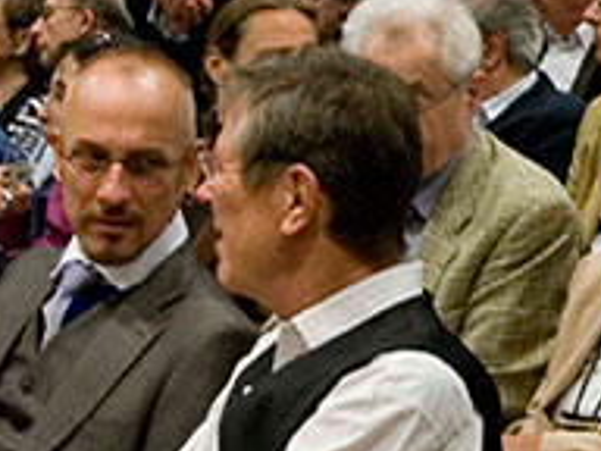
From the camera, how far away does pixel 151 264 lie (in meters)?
3.43

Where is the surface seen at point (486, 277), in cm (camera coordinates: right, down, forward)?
(29, 8, 414)

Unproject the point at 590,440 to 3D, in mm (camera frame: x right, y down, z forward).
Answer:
(401, 300, 3658)

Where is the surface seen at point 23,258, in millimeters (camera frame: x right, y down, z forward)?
(-368, 44, 3651)

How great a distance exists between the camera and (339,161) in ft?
9.35

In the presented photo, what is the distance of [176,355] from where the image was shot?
3.31 meters

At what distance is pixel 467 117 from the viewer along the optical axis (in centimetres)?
450

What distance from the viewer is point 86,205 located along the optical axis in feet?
11.2

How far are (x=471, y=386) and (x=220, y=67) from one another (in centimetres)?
288

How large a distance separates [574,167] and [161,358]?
1783 millimetres

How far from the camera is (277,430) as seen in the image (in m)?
2.81

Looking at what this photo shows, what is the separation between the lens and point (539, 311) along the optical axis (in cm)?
414

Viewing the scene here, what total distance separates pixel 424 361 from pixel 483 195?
59.0 inches

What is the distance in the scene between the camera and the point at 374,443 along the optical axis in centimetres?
270

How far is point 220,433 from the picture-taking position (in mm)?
2932

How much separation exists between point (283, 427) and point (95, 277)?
2.43 ft
